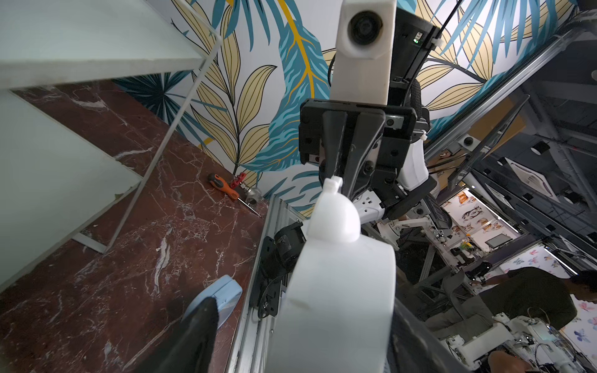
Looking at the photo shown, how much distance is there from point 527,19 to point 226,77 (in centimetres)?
81.6

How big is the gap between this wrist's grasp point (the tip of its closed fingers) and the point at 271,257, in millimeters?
456

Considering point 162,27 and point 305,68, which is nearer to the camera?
point 162,27

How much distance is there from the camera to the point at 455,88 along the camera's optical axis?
24.34 inches

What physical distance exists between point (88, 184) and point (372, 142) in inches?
11.58

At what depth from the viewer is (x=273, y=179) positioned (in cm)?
78.2

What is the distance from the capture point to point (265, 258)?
1.784ft

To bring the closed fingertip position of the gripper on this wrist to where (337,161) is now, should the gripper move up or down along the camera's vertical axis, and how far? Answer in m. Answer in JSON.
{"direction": "up", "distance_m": 0.067}

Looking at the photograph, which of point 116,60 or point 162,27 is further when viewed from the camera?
point 162,27

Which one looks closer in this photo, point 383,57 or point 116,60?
point 116,60

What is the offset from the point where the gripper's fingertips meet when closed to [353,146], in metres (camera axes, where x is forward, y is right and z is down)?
(0.056, 0.040, -0.077)

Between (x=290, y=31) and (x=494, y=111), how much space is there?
2.140 feet

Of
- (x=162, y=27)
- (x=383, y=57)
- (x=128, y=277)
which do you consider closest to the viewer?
(x=383, y=57)

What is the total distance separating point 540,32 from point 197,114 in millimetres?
988

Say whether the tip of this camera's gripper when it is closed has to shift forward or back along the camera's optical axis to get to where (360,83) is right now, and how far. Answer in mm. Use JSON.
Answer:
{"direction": "forward", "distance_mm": 72}

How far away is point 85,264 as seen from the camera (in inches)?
12.26

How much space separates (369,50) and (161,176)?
528mm

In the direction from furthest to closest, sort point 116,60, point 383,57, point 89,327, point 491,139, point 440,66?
point 440,66 > point 491,139 > point 89,327 > point 383,57 > point 116,60

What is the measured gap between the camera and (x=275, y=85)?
62.6 centimetres

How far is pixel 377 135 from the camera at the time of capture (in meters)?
0.159

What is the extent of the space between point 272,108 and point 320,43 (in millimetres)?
215

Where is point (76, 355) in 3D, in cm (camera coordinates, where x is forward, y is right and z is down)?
(25.3, -27.0, 19.3)

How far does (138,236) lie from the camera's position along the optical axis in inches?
15.23

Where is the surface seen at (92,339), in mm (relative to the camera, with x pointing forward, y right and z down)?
(270, -267, 187)

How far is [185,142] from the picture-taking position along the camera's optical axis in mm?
647

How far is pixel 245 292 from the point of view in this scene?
46.5 cm

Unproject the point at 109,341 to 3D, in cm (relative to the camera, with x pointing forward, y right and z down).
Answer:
(27.9, -25.3, 19.6)
